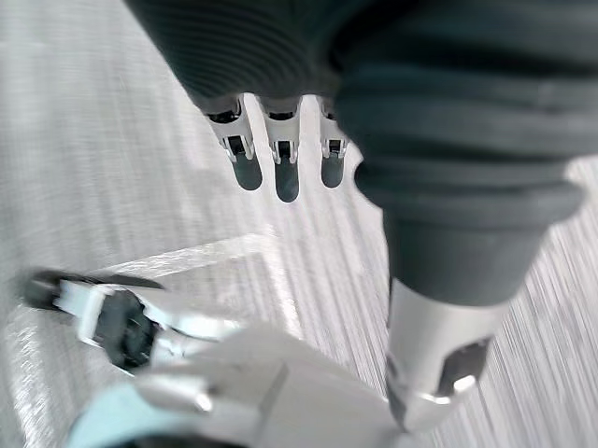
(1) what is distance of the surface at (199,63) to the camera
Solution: roughly 2.9 inches
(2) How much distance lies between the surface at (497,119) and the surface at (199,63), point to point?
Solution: roughly 2.8 inches
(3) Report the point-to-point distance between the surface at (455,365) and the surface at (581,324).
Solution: roughly 48.3 inches
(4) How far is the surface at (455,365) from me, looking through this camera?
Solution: roughly 3.1 inches
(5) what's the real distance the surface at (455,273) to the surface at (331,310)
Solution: roughly 19.4 inches
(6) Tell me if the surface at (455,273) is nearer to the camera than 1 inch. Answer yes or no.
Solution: no
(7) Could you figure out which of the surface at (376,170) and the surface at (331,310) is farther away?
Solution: the surface at (331,310)
